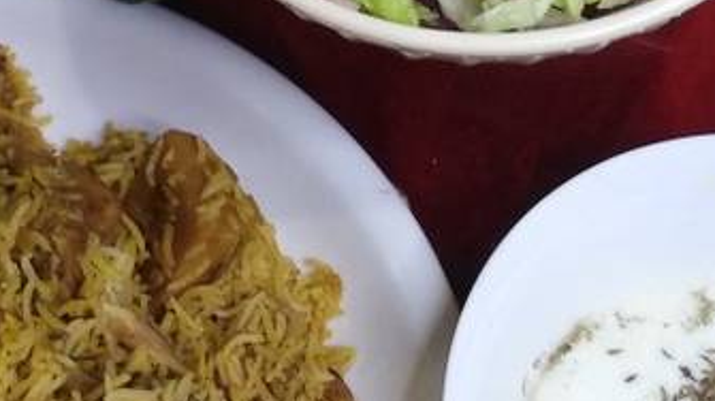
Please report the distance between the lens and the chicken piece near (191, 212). It's about 61.0 centimeters away.
